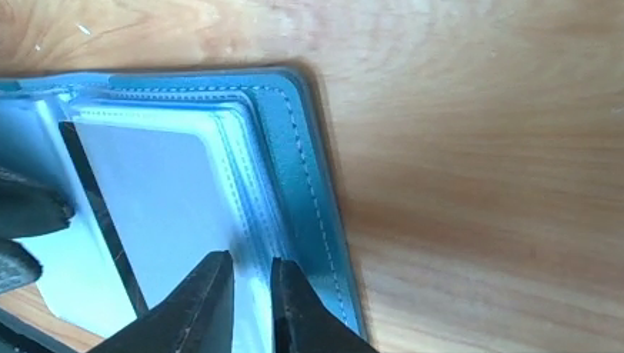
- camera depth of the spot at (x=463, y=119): 4.3 in
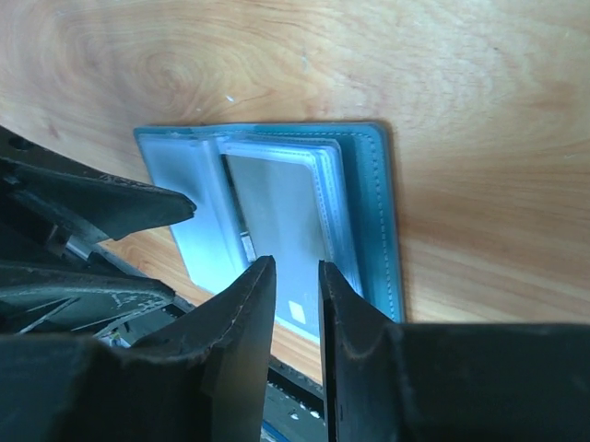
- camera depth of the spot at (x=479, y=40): 3.7 in
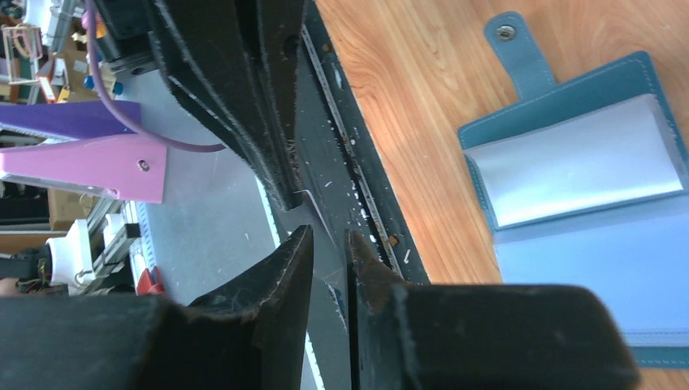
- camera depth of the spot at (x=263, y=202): 15.8 in
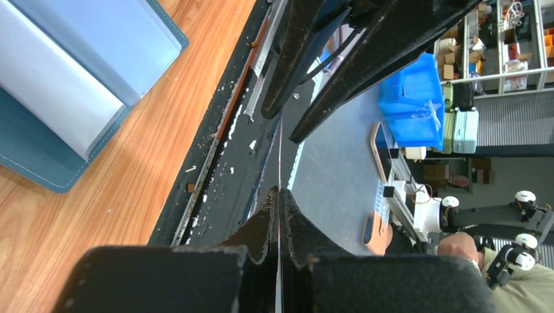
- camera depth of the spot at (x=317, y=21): 4.1 in
